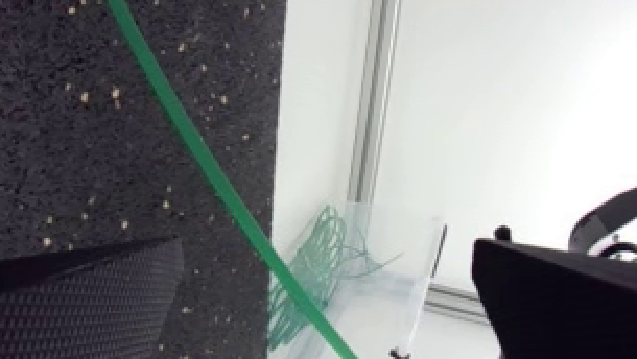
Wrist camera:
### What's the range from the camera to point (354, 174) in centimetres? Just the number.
83

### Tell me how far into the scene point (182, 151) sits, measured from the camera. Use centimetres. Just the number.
29

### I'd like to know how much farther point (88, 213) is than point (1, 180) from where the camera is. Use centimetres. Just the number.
6

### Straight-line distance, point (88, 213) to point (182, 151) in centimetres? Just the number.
8

